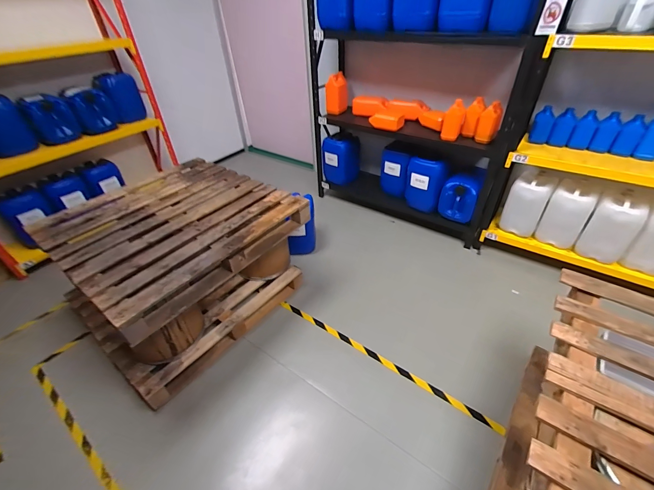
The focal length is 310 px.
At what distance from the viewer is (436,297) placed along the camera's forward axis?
229.9cm

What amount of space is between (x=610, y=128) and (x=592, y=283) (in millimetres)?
1162

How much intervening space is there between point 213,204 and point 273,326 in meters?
0.809

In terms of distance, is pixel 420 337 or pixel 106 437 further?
pixel 420 337

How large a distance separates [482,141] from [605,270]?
1.129m

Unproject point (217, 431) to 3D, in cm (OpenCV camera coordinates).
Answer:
(-54.3, 92.9, 154.3)

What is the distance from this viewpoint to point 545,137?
1945 millimetres

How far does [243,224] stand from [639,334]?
1.662m

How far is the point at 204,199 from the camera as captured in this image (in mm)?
1854

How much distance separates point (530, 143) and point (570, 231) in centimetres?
63.6

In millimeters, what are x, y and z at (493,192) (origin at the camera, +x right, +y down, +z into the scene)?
(1157, -364, 2154)

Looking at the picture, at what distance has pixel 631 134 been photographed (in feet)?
5.787

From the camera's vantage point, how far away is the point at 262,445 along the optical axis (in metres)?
1.466

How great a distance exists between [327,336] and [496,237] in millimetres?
1475

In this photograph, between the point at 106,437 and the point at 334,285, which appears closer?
the point at 106,437

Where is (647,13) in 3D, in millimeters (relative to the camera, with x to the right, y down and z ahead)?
(1455, -1049, 1406)

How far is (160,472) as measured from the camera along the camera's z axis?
1.426 m

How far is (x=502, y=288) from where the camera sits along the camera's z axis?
2.109 meters

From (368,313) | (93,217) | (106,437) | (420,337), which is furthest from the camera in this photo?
(368,313)

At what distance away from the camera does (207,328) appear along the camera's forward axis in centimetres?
179.9

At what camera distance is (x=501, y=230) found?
2.287m

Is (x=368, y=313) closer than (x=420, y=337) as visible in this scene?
No

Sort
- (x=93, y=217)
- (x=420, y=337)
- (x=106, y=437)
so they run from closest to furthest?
(x=106, y=437) → (x=93, y=217) → (x=420, y=337)
